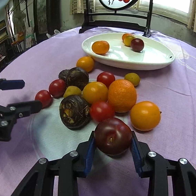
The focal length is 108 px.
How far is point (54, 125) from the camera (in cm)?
13.7
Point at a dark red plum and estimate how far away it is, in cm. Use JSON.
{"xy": [113, 136], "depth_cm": 9.4}
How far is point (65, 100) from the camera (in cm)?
13.0
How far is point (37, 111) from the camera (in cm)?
12.1
